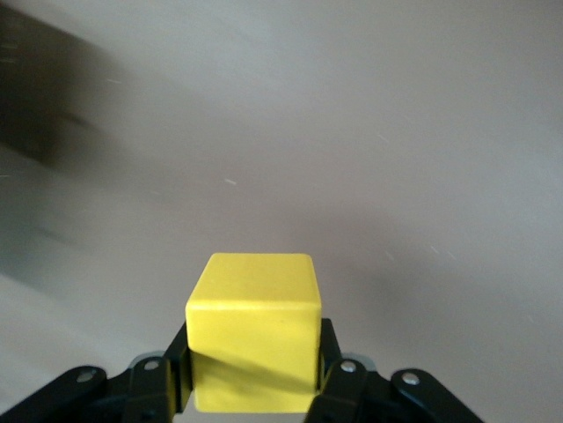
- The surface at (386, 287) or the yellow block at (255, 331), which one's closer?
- The yellow block at (255, 331)
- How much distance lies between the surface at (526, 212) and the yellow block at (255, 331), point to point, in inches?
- Approximately 15.7 inches
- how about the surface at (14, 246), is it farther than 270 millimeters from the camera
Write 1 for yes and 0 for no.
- 1
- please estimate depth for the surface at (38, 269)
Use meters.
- Approximately 0.493 meters
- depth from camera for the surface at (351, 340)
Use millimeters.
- Approximately 462 millimeters
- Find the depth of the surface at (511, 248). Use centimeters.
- Approximately 40.6 centimeters
